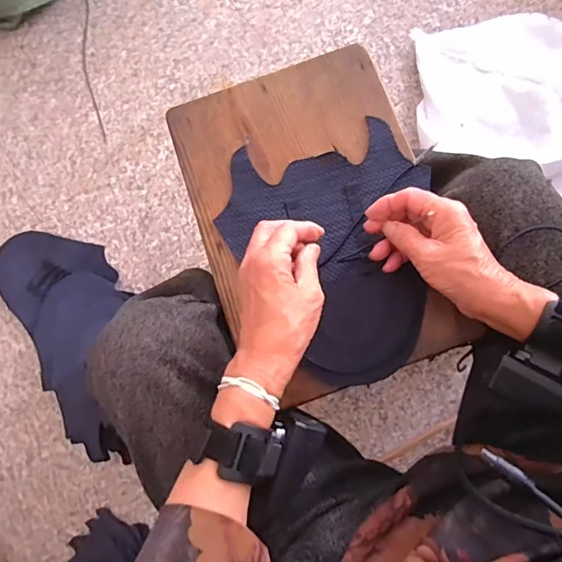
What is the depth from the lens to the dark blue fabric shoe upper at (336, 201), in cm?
43.2
